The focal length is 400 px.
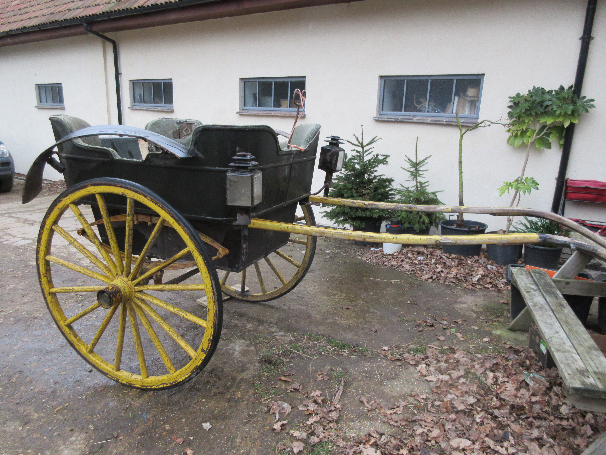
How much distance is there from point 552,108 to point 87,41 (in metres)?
8.83

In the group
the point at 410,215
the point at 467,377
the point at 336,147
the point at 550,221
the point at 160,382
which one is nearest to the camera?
the point at 160,382

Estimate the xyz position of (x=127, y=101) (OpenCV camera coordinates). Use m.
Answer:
(-3.63, -2.60, 8.33)

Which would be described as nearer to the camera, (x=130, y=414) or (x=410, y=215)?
(x=130, y=414)

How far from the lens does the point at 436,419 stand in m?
2.20

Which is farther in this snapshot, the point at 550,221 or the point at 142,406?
the point at 550,221

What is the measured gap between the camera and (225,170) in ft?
6.89

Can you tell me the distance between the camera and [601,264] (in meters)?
4.17

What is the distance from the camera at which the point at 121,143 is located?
3242 mm

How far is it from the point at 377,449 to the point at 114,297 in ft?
5.23

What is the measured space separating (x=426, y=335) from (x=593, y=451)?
141cm

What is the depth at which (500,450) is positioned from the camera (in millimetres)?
1998

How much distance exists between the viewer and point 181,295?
12.4 feet

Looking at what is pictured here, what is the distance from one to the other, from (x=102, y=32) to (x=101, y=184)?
25.3ft

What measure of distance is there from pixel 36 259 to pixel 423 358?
2.53 metres

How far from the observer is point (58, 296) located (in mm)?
3709

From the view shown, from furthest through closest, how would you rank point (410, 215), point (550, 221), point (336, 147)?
1. point (410, 215)
2. point (550, 221)
3. point (336, 147)

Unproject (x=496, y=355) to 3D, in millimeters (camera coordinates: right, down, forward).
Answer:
(1364, 901, 2840)

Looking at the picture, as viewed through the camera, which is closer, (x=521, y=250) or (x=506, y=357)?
(x=506, y=357)

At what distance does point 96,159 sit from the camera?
2346 mm

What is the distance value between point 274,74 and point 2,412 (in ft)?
17.8

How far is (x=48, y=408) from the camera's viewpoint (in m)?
2.28

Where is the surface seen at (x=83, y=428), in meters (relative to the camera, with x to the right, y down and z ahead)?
(-1.16, 1.06, 2.13)
